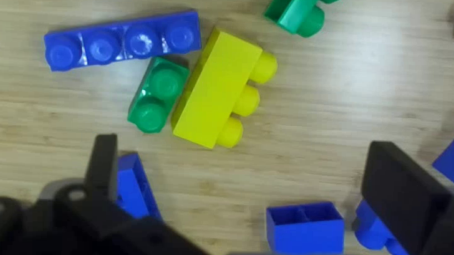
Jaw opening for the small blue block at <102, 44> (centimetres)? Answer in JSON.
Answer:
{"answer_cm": 3.1}
